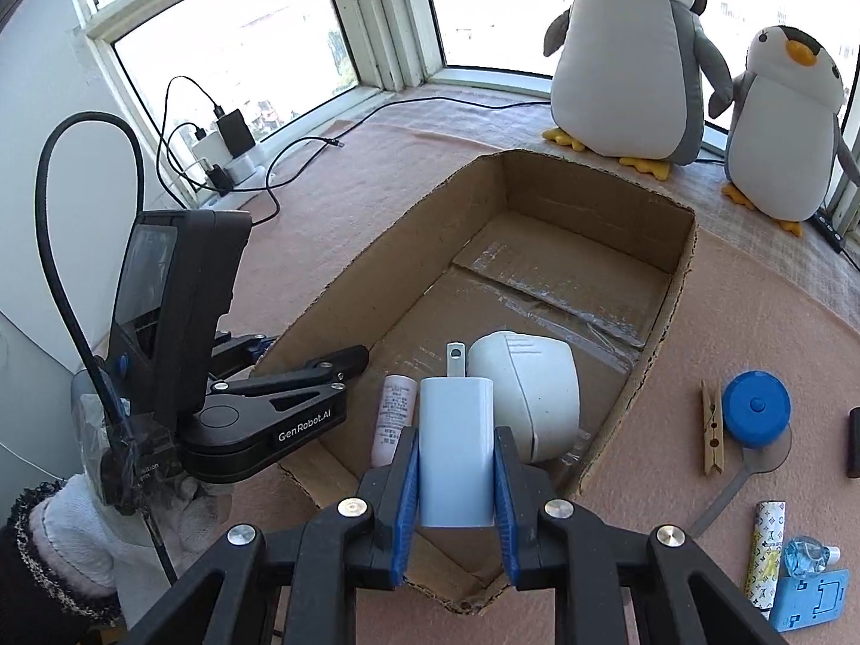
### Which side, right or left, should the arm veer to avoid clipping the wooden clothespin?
left

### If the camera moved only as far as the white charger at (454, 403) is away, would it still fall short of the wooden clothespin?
yes

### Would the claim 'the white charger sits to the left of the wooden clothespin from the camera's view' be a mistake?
no

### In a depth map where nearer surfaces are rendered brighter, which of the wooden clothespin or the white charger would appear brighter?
the white charger

